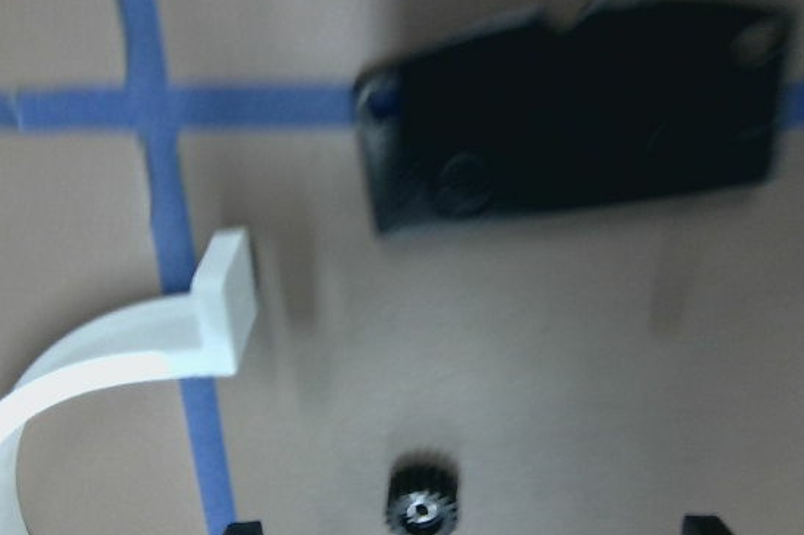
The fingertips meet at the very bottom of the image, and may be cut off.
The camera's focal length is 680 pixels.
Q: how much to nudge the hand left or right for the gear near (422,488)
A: left: 10 mm
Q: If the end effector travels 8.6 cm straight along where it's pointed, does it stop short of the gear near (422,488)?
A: no
